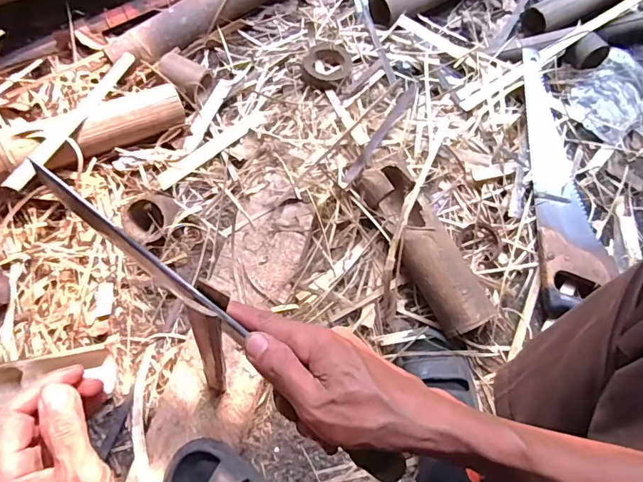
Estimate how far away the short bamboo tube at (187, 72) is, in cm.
86.5
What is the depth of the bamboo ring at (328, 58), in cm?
89.3
